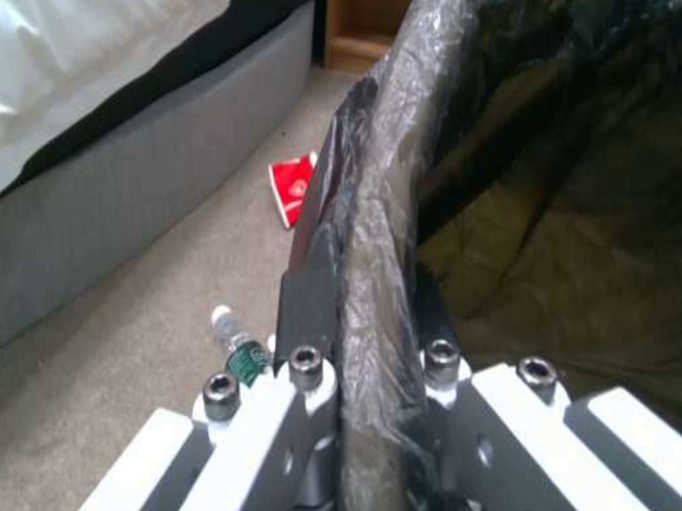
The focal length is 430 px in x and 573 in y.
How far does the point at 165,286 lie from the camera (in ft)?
2.183

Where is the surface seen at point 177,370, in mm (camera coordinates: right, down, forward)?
(-218, 114, 564)

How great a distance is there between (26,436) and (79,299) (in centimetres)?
18.7

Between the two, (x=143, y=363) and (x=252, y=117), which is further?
(x=252, y=117)

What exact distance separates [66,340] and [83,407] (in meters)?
0.103

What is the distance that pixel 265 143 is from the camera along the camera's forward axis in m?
1.010

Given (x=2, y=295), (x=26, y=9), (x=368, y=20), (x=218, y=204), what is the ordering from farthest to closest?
1. (x=368, y=20)
2. (x=218, y=204)
3. (x=2, y=295)
4. (x=26, y=9)

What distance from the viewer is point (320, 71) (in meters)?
1.459

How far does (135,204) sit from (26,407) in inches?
10.65

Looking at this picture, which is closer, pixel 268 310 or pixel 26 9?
pixel 26 9

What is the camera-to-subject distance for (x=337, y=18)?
149.9cm

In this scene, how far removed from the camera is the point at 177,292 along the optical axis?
2.164 feet

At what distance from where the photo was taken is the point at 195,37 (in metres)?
0.710

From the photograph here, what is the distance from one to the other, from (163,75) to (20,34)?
0.293m

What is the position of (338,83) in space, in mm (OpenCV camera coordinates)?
(-9, -419, 1403)

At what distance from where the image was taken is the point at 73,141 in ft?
1.741

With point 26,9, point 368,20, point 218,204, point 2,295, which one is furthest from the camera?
point 368,20

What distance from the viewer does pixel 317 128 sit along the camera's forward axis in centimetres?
111.0

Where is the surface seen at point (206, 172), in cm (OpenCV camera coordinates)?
(-26.1, -12.1, 82.1)

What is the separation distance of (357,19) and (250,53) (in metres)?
0.926

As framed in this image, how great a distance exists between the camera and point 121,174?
2.055 feet

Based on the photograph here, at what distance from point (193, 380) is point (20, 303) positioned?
24.7cm
